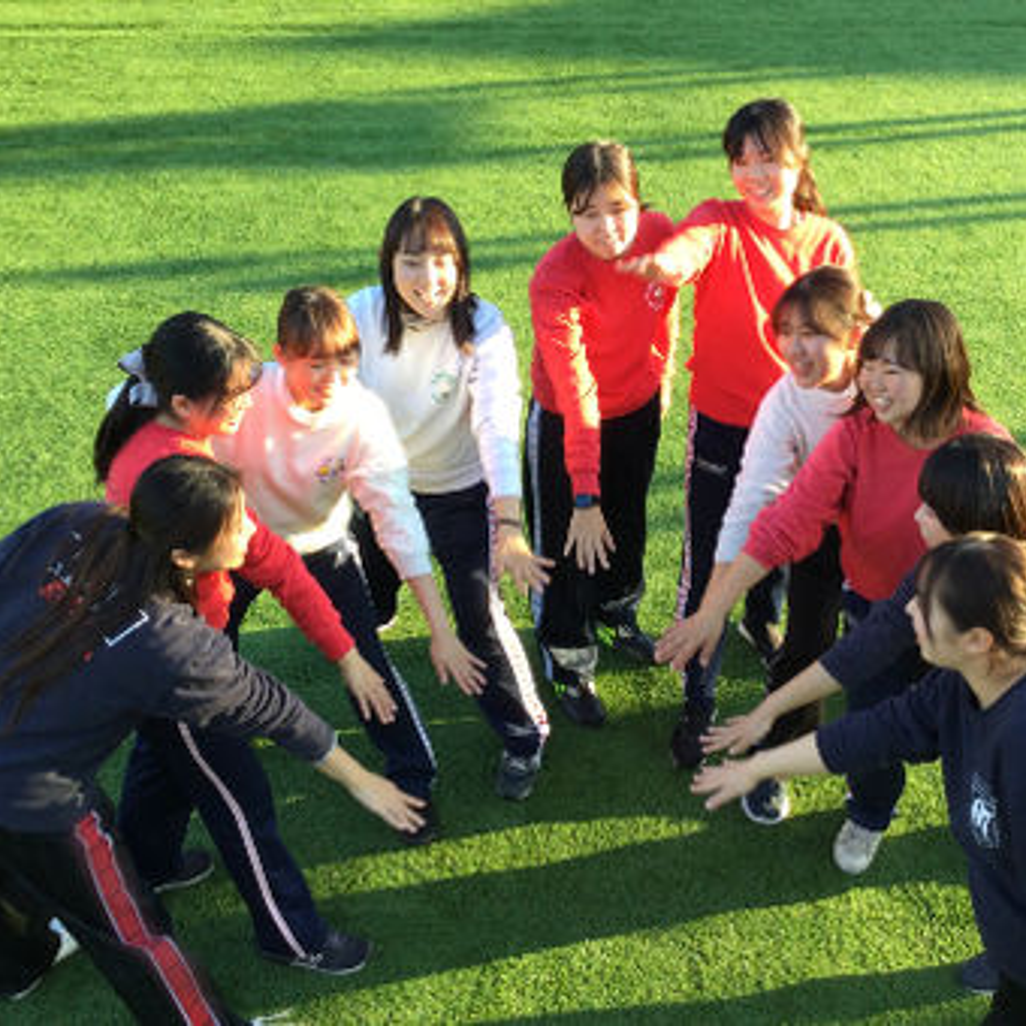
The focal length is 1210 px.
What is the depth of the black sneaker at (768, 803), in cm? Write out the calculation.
Edge pixels: (739, 803), (790, 803)
Actual size parallel to the image plane: about 13.4 cm
Size in the image = 790 - 739 = 51 px
Distance = focal length * actual size / size in the image = 1210 * 13.4 / 51 = 317.9 cm
